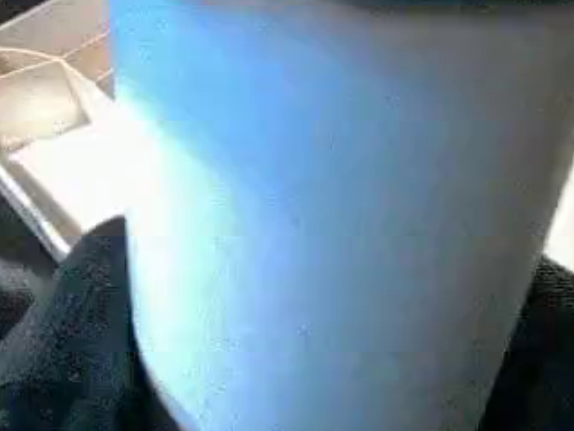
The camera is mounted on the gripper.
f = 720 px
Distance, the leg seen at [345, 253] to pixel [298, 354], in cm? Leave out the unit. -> 1.2
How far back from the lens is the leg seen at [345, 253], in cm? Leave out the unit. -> 5.4
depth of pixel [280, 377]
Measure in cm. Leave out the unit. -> 6.2
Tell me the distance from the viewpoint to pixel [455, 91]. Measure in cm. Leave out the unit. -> 4.6
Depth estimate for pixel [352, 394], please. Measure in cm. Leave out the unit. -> 6.3
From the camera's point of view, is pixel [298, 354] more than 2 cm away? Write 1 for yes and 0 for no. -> 1
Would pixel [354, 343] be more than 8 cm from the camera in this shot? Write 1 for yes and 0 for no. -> 0
